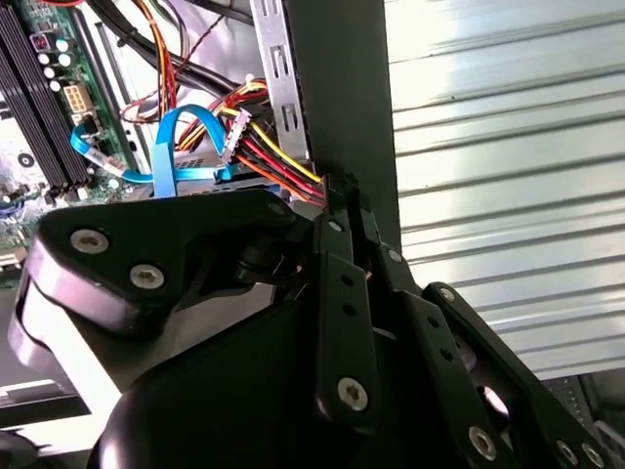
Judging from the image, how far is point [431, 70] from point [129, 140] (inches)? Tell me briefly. Straight line: 10.1 inches.
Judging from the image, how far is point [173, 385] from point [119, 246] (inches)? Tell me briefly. Straight line: 1.2 inches.
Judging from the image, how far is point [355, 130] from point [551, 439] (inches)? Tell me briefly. Straight line: 4.9 inches.
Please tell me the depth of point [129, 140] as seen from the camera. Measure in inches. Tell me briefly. Somewhere near 12.7 inches.
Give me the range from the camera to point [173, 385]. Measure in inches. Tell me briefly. Looks like 2.4 inches.
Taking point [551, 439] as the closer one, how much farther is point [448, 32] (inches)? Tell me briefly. Estimated 8.8 inches.
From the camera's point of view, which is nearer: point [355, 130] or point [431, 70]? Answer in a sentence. It looks like point [355, 130] is nearer.
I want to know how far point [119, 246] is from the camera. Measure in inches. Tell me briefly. 3.0 inches.
